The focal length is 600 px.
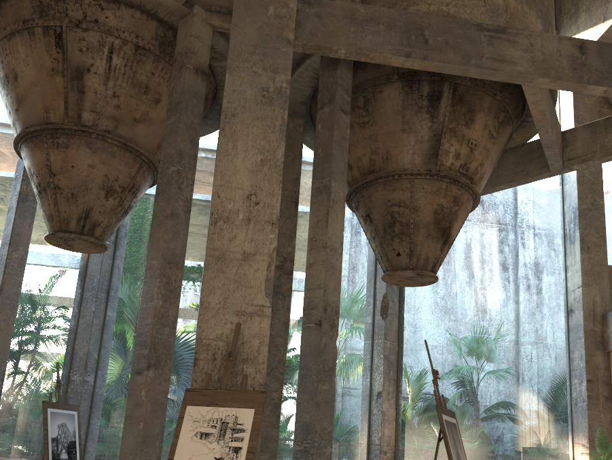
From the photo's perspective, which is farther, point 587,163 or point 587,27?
point 587,27

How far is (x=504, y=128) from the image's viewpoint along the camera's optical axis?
8797 mm

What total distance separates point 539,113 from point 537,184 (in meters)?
23.3

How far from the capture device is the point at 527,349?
5081 centimetres

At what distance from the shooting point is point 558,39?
777 cm

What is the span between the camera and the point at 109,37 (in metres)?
7.77

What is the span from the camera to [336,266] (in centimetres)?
706

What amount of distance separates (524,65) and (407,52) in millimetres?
1472

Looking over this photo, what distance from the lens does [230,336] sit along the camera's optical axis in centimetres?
507

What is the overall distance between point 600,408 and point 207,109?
8670 mm

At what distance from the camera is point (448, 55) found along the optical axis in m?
7.46

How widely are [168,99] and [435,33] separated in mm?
3337

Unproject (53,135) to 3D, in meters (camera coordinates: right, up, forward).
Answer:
(-3.23, 1.20, 7.81)

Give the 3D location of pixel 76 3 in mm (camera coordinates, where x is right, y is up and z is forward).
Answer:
(-2805, 2732, 7659)

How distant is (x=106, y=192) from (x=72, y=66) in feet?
5.18

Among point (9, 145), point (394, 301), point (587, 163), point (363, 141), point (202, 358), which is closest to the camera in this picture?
point (202, 358)

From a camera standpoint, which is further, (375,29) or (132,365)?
(375,29)

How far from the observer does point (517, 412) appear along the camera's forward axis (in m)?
50.0

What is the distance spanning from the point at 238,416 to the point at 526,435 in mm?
48985

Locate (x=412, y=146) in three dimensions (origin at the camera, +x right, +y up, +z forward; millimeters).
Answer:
(1440, 1109, 8272)

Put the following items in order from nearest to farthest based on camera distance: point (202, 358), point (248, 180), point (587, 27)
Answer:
point (202, 358) → point (248, 180) → point (587, 27)

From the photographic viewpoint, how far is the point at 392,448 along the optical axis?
10.4 meters

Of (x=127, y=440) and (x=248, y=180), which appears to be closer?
(x=248, y=180)
